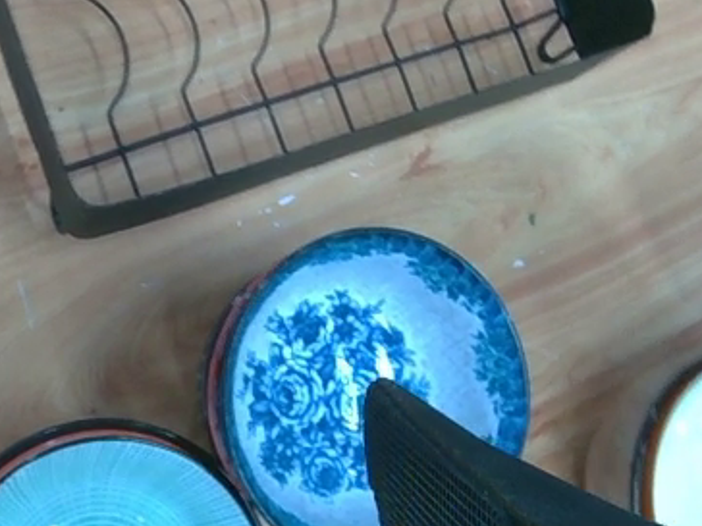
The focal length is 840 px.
Please identify which of the surface at (12, 234) and the surface at (49, 492) is nearest the camera.
Answer: the surface at (49, 492)
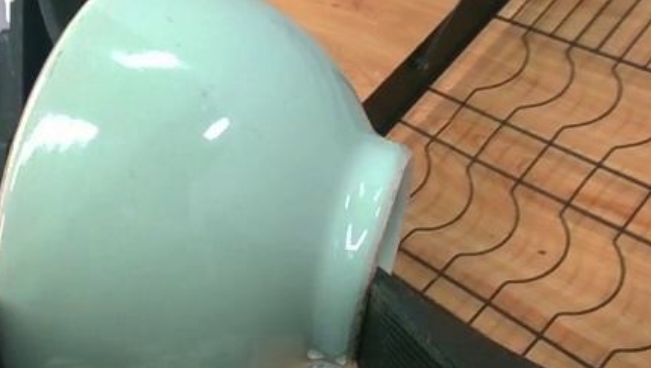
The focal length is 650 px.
Please identify which of the surface at (135, 162) and the surface at (391, 174) is nearest the camera.
Answer: the surface at (135, 162)
